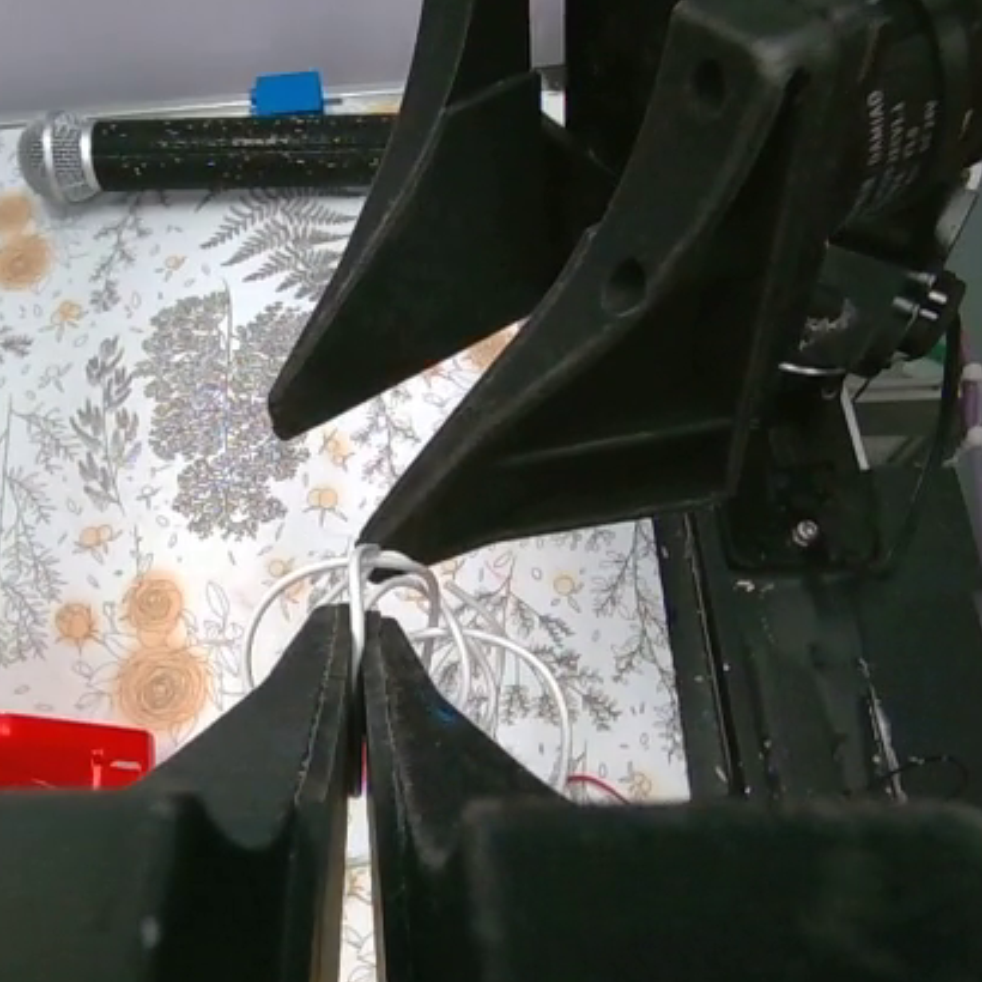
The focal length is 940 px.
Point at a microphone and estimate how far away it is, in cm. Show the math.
Pixel: (75, 159)
Edges: (205, 118), (205, 188)
Span in pixels = 188 - 118 = 70 px
Physical span ≈ 3.9 cm
Distance = focal length × physical span / span in pixels = 940 × 3.9 / 70 = 52.4 cm
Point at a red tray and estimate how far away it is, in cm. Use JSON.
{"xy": [5, 750], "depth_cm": 36.1}
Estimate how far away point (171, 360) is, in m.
0.51
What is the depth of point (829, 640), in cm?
42.5
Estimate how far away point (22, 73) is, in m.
0.62
